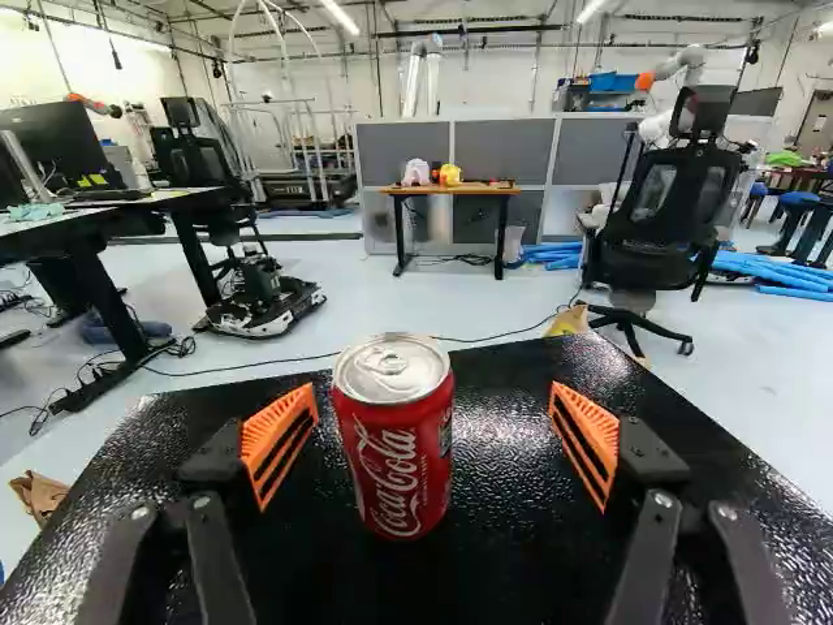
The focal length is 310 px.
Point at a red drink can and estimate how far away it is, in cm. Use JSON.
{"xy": [392, 380], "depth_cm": 13.8}
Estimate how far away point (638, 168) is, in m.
1.307
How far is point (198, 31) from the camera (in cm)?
575.9
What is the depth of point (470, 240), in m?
2.965
